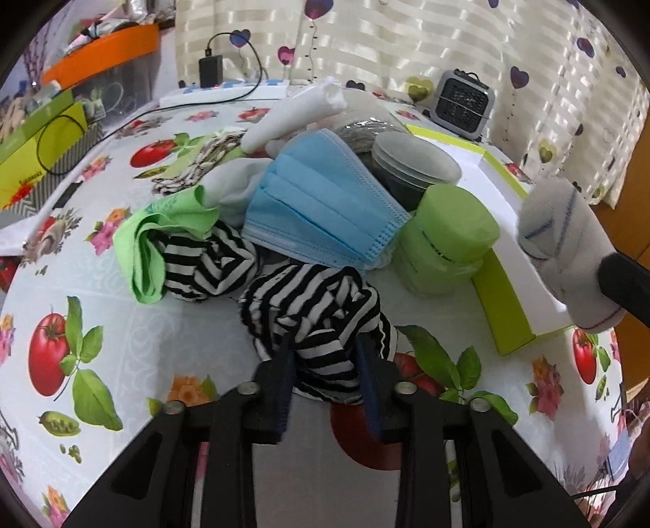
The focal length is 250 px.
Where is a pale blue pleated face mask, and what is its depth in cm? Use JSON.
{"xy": [317, 208], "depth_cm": 13.1}
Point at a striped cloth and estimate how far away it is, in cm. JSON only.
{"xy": [219, 265], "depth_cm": 12.8}
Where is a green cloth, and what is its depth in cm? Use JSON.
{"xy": [181, 213], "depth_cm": 12.8}
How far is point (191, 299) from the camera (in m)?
0.133
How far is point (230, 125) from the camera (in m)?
0.278
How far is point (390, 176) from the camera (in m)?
0.154
